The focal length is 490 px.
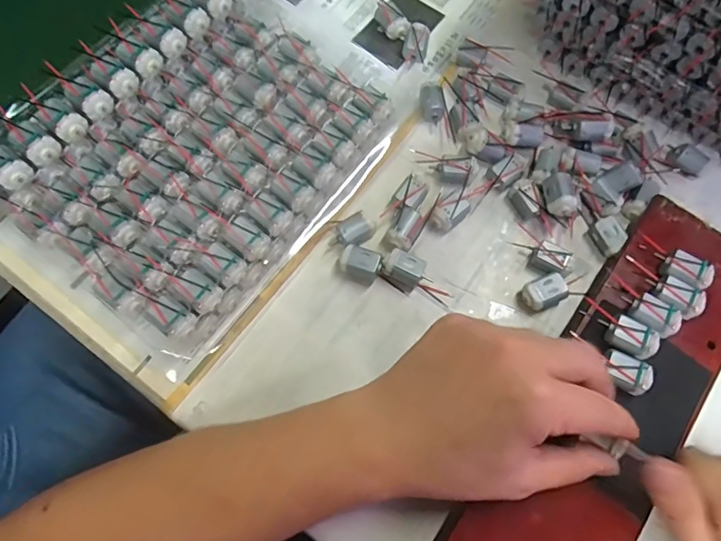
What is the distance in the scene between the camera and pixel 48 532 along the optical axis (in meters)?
0.26

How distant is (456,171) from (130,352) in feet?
0.84

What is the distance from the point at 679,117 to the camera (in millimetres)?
370

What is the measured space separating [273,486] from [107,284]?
155mm

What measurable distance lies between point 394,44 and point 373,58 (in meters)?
0.02

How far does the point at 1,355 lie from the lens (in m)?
0.44

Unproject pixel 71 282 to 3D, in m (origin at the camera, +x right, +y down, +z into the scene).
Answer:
(-0.194, 0.008, 0.333)

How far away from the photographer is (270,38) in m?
0.36

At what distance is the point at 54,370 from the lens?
0.42m

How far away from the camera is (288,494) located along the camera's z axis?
0.24m

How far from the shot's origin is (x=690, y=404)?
291 millimetres

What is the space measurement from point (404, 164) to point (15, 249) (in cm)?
28.1

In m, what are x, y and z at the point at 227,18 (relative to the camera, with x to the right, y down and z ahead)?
(-0.097, -0.185, 0.358)

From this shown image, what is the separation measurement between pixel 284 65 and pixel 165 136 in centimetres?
9.8

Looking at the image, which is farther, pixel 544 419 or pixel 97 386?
pixel 97 386

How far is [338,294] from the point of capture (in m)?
0.34

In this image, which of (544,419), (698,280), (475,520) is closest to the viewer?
(544,419)

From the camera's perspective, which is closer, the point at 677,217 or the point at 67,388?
the point at 677,217

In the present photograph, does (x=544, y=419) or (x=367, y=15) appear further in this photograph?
(x=367, y=15)

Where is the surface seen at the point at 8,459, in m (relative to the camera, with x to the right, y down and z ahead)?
(-0.291, 0.157, 0.414)

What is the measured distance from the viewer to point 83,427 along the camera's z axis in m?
0.43

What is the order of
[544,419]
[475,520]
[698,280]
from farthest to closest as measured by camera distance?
[698,280], [475,520], [544,419]

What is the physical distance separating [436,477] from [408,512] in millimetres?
83
